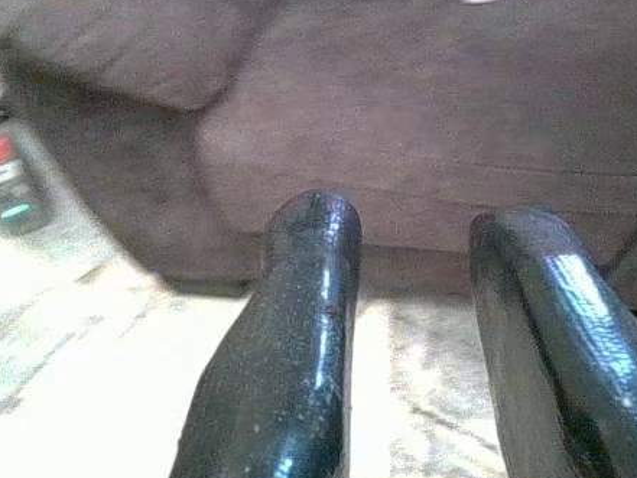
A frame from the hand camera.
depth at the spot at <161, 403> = 88.3 centimetres.
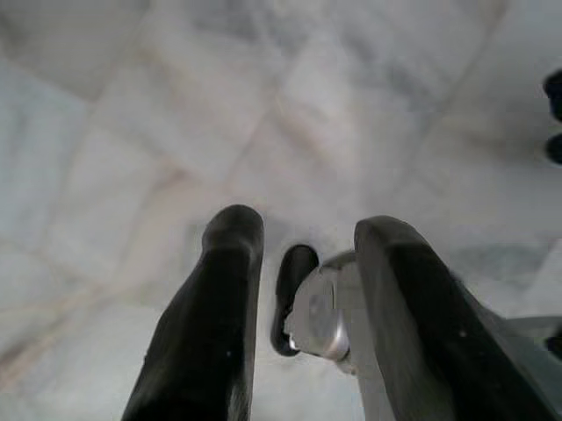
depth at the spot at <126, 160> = 63.1 centimetres.
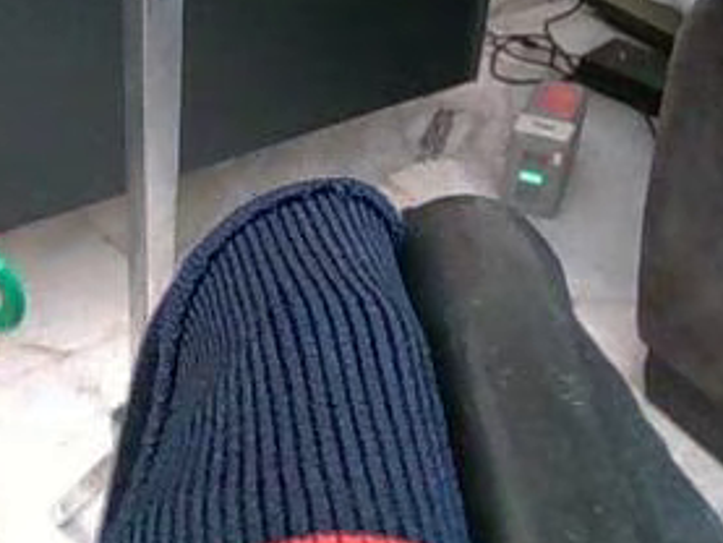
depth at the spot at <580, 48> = 175.9 centimetres.
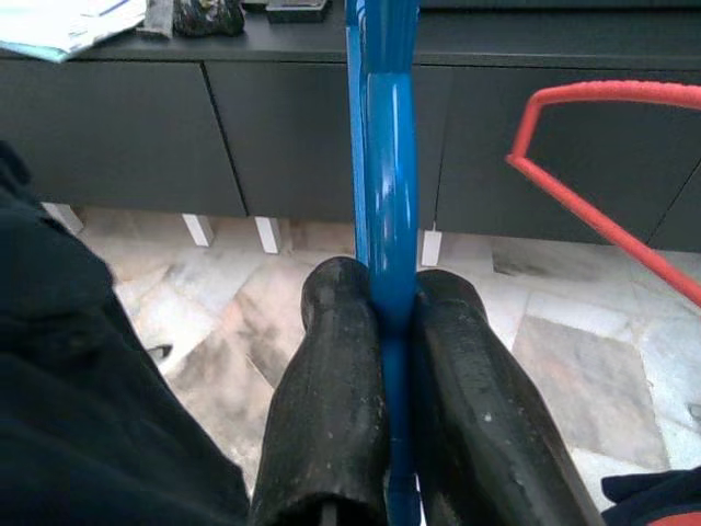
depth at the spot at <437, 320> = 7.3 centimetres.
